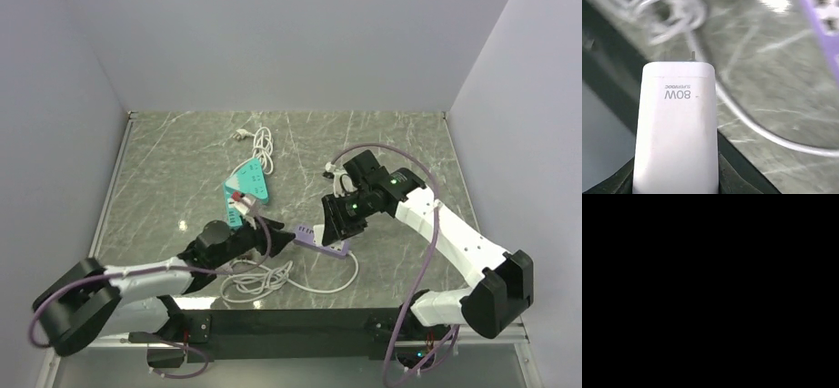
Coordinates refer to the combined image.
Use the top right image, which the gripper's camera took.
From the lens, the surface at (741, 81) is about 11.9 in away.
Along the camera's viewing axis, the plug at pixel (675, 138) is 4.1 in out.
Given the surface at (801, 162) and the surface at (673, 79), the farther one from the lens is the surface at (801, 162).
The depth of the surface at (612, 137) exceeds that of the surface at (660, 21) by 5.7 in.
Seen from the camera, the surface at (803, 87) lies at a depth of 10.8 in.
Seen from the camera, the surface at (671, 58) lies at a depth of 13.3 in.
